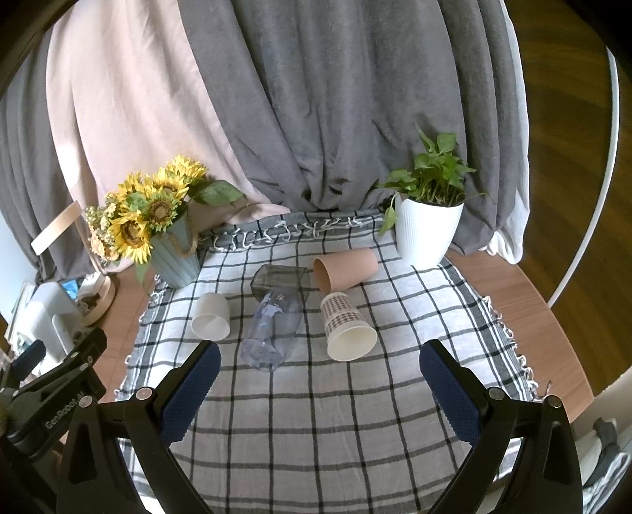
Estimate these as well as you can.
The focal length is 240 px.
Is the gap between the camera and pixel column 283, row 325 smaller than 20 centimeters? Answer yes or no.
No.
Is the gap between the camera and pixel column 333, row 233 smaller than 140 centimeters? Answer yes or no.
Yes.
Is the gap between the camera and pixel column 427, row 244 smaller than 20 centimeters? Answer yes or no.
No.
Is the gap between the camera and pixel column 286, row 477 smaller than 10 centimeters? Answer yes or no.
No.
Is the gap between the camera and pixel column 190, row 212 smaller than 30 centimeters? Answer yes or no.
No.
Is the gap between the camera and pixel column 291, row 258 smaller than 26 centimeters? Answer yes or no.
No.
